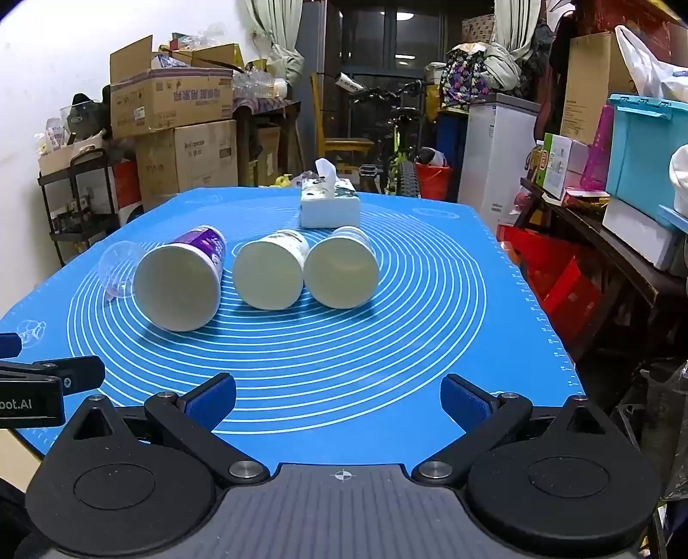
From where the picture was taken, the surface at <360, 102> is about 50.3 in away.
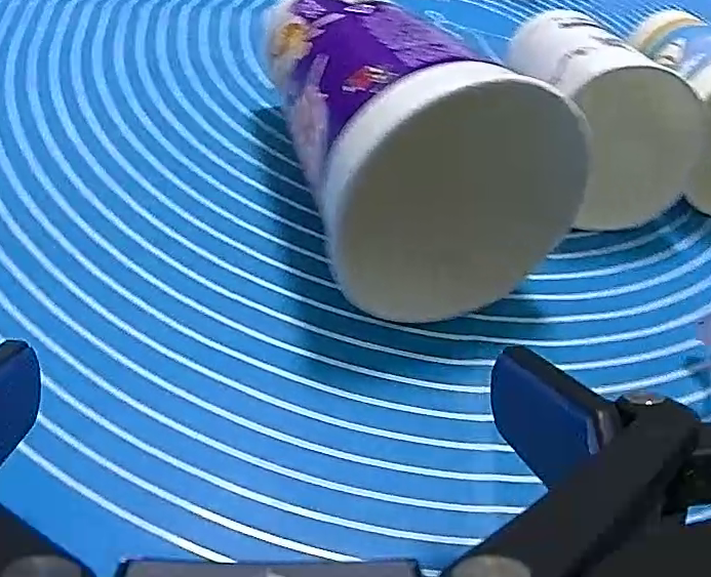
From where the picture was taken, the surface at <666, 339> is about 9.5 in away.
